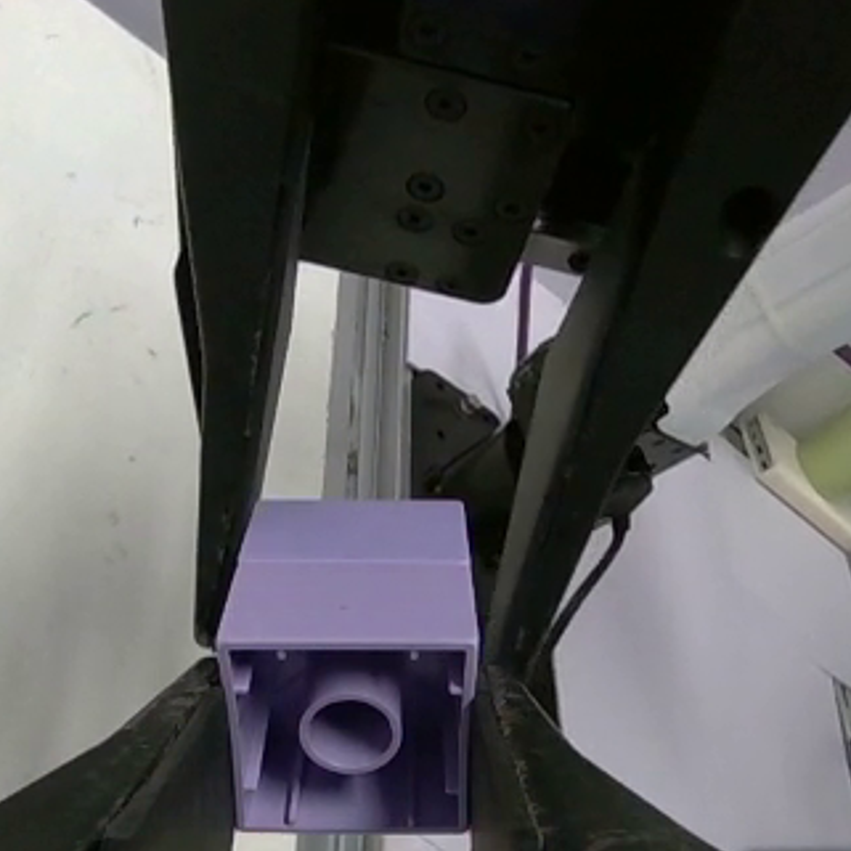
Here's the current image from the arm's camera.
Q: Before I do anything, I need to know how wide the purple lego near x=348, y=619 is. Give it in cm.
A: 3.2 cm
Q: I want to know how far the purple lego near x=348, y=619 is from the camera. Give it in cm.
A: 13.1 cm
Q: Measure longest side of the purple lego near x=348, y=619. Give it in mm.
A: 48 mm
